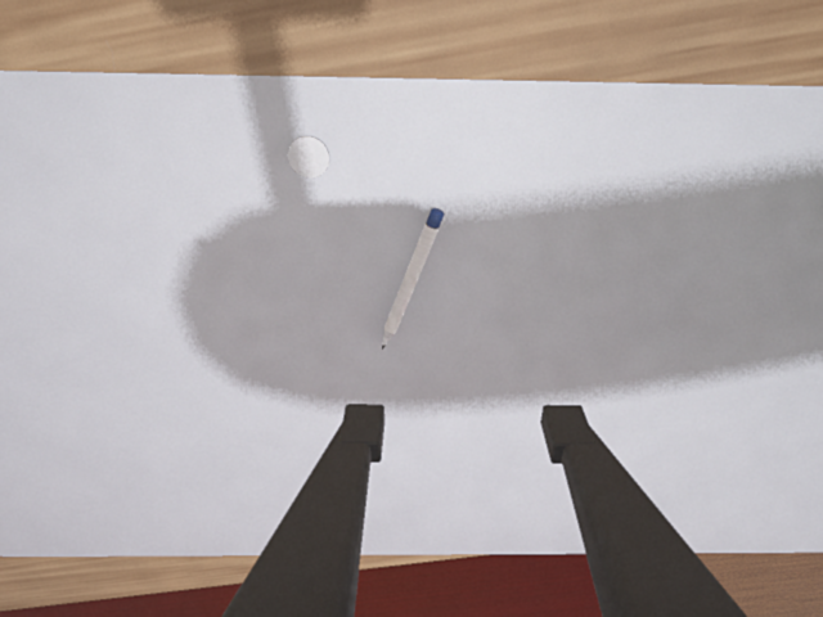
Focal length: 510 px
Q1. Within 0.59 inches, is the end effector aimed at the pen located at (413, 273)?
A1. nope

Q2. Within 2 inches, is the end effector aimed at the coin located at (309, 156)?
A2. nope

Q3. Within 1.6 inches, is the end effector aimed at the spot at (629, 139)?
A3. nope

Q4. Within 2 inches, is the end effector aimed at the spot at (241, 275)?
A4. nope

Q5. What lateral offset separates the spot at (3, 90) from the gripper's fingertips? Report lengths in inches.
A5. 7.9 inches left

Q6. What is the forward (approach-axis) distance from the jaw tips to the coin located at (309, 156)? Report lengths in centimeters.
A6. 14.3 centimeters

